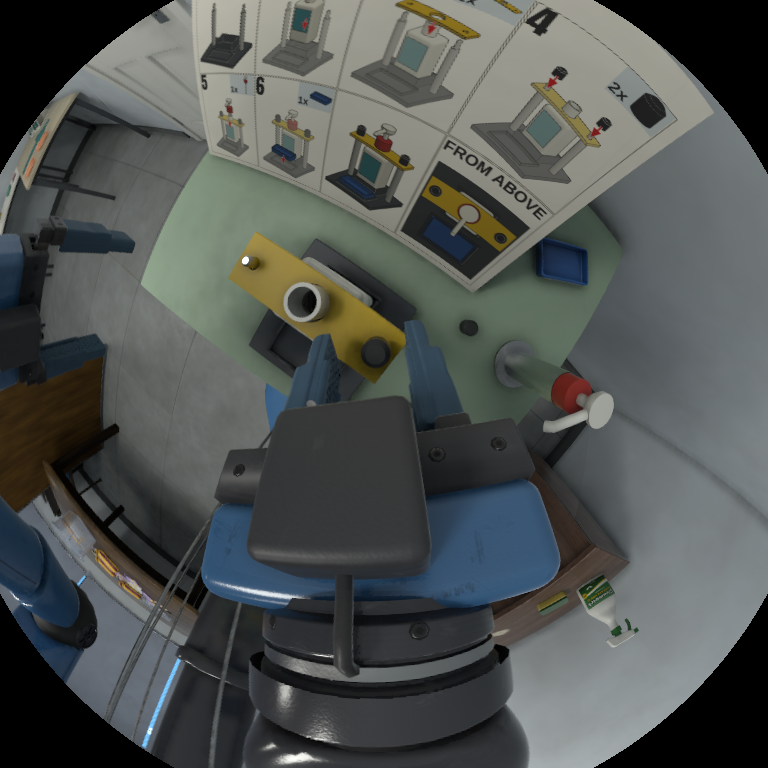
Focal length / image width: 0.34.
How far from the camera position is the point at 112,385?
1.182 m

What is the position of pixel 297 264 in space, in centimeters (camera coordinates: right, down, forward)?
(-5.8, -8.0, 15.9)

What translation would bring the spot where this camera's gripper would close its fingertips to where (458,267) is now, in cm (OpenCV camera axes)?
(8.6, -10.0, 9.5)

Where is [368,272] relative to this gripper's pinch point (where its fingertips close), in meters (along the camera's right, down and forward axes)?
(-0.009, -0.102, 0.119)

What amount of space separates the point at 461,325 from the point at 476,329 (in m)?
0.018

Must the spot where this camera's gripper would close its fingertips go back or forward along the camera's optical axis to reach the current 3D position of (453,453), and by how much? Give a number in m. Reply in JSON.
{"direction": "back", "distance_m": 0.089}

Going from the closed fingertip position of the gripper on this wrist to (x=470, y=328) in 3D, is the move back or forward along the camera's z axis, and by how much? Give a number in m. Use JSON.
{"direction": "forward", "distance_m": 0.115}

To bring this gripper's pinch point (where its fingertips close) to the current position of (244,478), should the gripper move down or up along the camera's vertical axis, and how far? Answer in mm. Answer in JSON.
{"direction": "down", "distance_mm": 51}

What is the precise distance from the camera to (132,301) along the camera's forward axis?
1.023 meters

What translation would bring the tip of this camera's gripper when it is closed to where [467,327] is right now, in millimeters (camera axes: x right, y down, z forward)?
(98, -39, 115)

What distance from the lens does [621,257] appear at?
0.250m

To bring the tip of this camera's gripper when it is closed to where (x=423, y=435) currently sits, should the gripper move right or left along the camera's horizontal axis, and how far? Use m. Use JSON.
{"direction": "right", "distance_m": 0.019}

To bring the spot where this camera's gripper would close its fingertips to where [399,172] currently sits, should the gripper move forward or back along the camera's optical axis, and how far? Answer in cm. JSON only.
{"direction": "forward", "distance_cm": 2.2}

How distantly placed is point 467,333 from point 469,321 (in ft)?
0.044

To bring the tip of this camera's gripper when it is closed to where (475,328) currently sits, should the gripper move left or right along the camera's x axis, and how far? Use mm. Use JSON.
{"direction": "right", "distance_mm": 108}

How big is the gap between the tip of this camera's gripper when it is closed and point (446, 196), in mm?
153

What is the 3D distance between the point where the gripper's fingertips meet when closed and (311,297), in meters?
0.075

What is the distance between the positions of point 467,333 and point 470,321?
0.014m

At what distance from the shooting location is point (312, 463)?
4.6cm

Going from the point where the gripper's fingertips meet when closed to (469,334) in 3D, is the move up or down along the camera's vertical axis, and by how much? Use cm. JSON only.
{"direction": "up", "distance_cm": 3.2}
